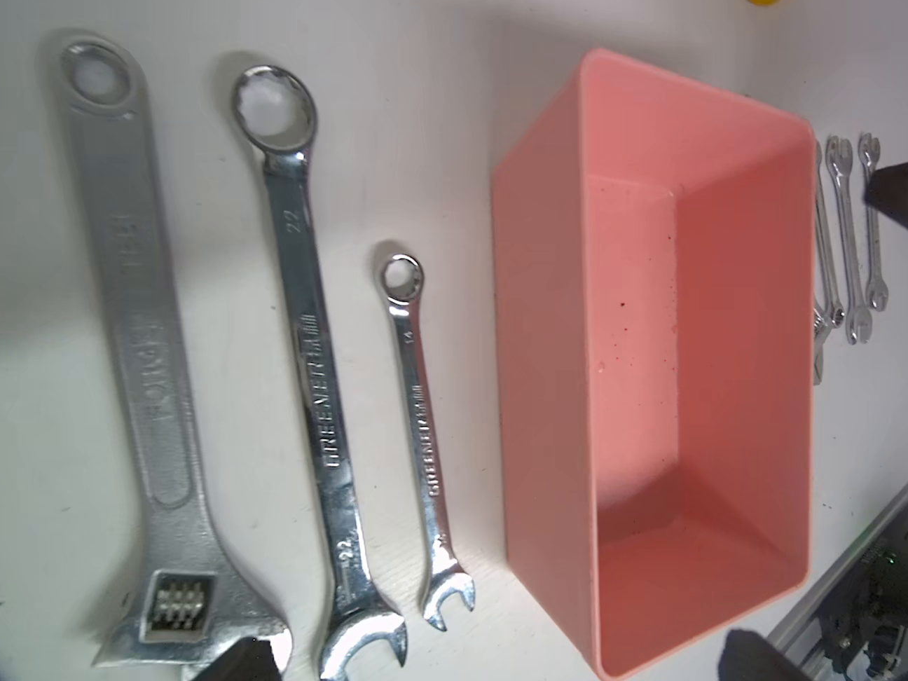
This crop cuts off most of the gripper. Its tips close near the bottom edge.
**How far into the scene is the long slim wrench at pixel [269, 101], counting from the camera?**
190 mm

**Find the offset of the small wrench at pixel [400, 267] from the fingertip point, expressed in the gripper frame.**
left 48 mm, up 36 mm, forward 159 mm

**Estimate the straight-line distance from the gripper tips to the pink storage box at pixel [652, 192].**
275 mm

**How far do I shift left or right to line up with the long slim wrench at pixel [269, 101]?**
left 95 mm

**wrist camera: gripper needs up or down to point at the long slim wrench at pixel [269, 101]?**
up

